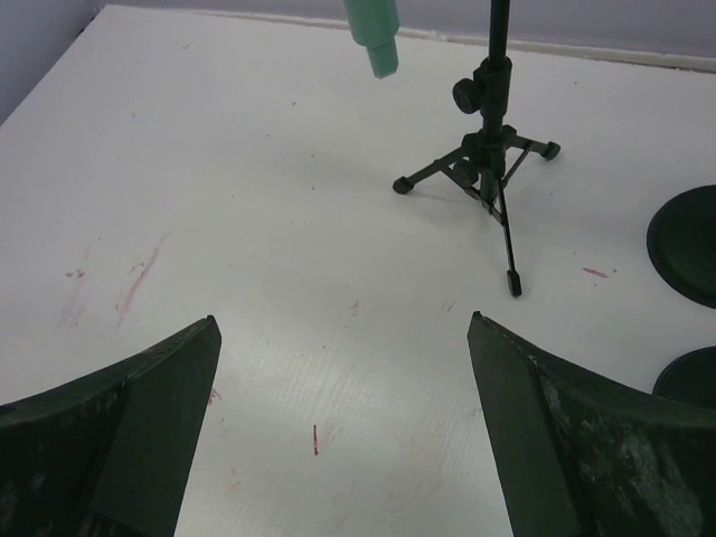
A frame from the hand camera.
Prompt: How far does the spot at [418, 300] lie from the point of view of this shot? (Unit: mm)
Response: 392 millimeters.

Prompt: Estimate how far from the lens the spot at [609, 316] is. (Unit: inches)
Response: 13.9 inches.

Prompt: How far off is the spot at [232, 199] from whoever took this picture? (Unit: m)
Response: 0.488 meters.

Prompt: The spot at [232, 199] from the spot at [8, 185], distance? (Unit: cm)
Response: 34.5 centimeters.

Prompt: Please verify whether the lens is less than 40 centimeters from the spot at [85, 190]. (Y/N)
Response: N.

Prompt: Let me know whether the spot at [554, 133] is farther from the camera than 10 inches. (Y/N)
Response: Y.

